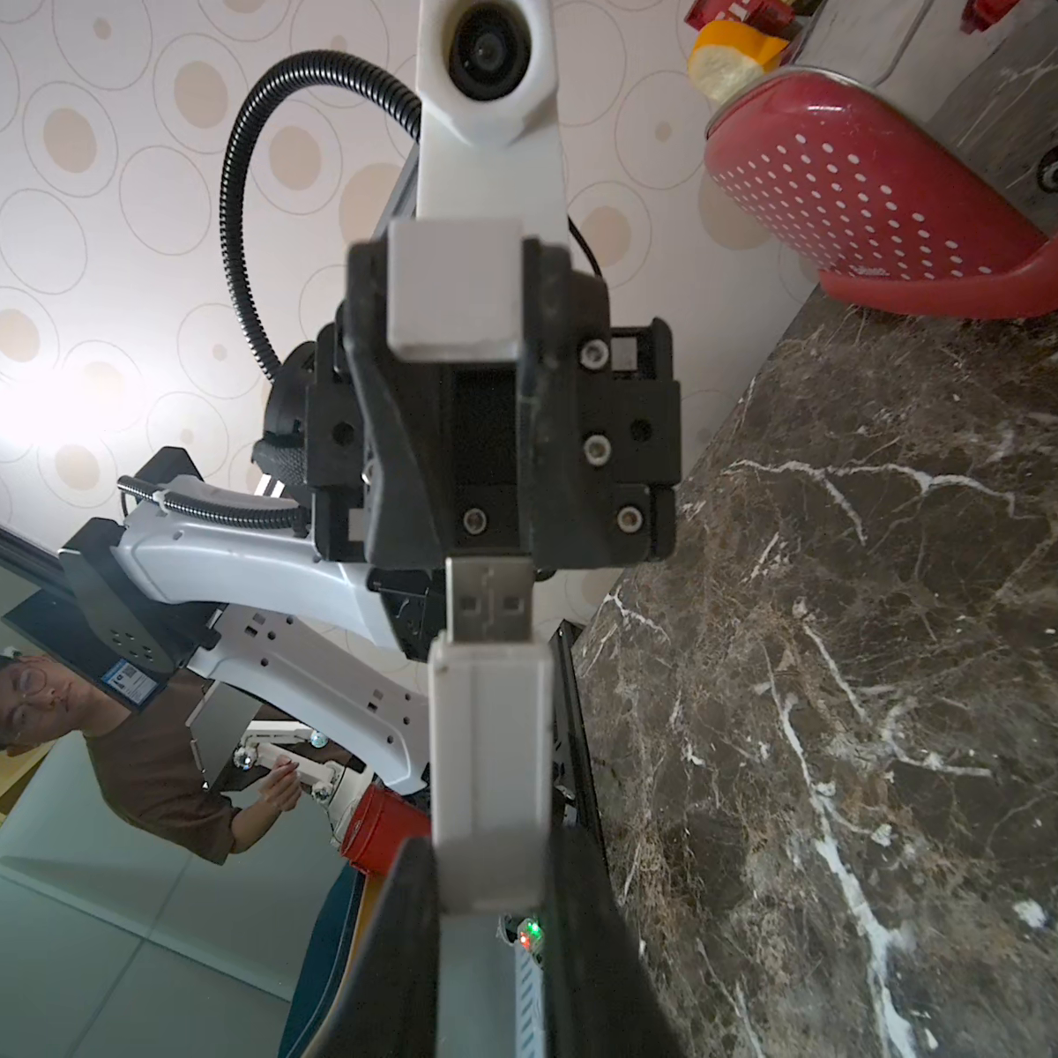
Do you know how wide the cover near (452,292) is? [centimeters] 1.8
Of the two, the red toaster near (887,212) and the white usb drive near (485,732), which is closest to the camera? white usb drive
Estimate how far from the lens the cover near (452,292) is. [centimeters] 7.8
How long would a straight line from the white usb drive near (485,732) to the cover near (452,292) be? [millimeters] 58
